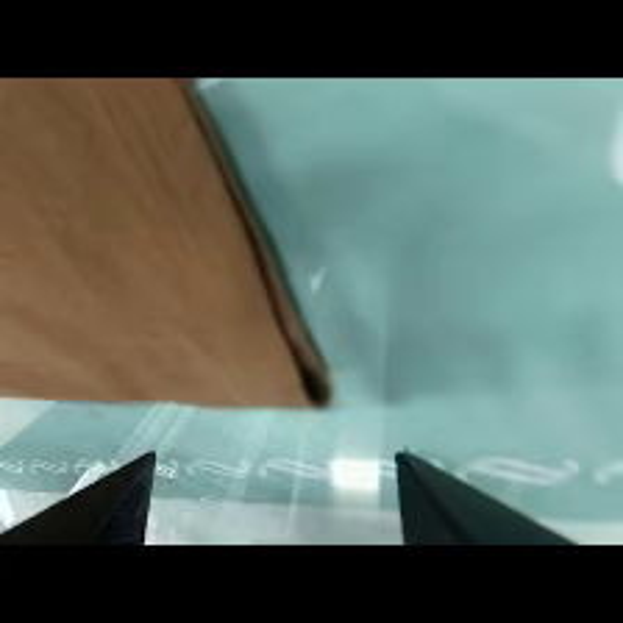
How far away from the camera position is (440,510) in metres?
0.16

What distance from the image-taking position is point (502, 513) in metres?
0.15

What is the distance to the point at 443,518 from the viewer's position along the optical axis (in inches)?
6.17

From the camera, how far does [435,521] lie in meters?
0.16

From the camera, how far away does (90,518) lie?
14.3 centimetres

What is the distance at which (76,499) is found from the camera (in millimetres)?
155
